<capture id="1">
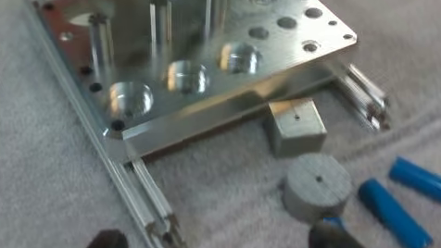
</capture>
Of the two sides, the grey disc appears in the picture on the right.
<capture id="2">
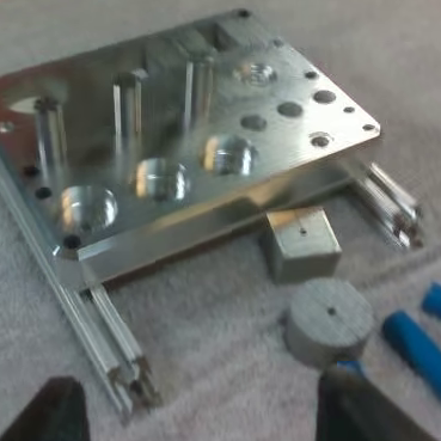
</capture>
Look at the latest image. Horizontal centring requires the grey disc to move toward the left.
